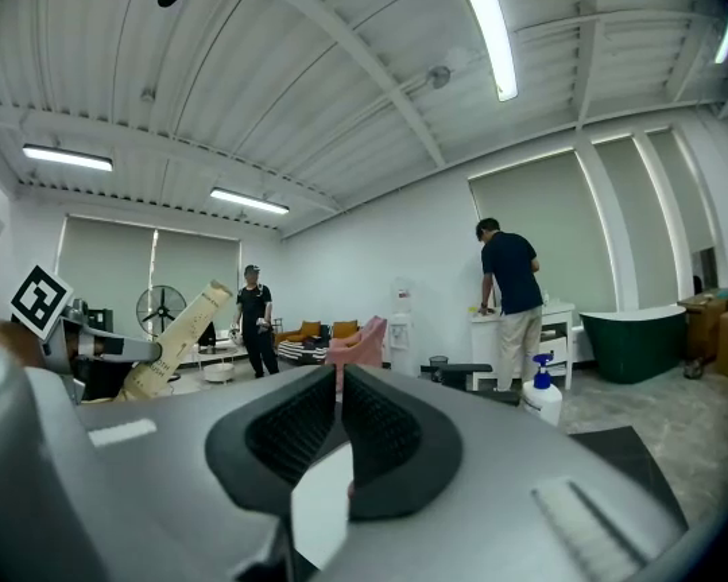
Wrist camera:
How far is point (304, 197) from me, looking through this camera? approximately 273.4cm
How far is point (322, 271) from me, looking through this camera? approximately 377.4cm
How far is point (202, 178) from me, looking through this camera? approximately 201.9cm
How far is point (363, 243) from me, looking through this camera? approximately 327.3cm
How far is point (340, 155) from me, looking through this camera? approximately 217.6cm
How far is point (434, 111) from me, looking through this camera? approximately 158.3cm
